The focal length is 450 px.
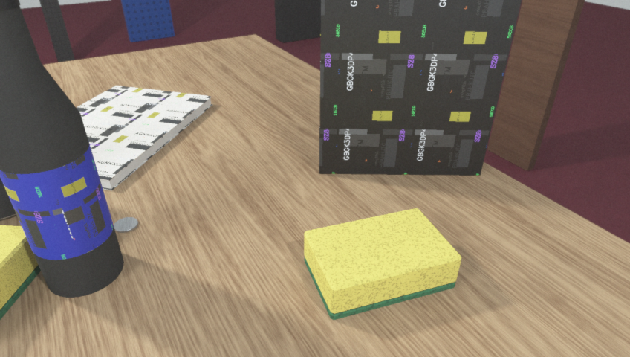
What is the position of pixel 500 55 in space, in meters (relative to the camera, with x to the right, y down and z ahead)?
(0.181, -0.120, 0.443)

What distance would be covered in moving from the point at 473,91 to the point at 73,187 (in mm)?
375

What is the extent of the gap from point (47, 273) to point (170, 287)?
0.303 ft

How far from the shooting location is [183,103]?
0.655 meters

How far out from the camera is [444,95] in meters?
0.466

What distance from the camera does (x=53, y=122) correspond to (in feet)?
0.967

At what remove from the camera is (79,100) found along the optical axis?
27.54 inches

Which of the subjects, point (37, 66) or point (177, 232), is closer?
point (37, 66)

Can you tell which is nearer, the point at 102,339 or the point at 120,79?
the point at 102,339

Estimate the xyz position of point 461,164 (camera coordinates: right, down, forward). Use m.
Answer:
(0.165, -0.015, 0.510)

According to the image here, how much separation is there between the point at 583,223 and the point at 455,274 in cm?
17.6

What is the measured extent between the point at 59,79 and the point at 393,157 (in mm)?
606

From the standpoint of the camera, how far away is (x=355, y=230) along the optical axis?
1.242 feet

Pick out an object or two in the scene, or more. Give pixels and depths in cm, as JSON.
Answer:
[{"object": "sponge", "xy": [379, 262], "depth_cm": 34.7}, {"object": "coin", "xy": [125, 224], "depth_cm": 43.5}]

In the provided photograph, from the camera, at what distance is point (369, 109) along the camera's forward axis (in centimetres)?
47.5

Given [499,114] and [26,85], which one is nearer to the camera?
[26,85]

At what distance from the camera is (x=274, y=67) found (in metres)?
0.835

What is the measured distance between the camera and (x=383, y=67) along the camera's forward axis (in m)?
0.451
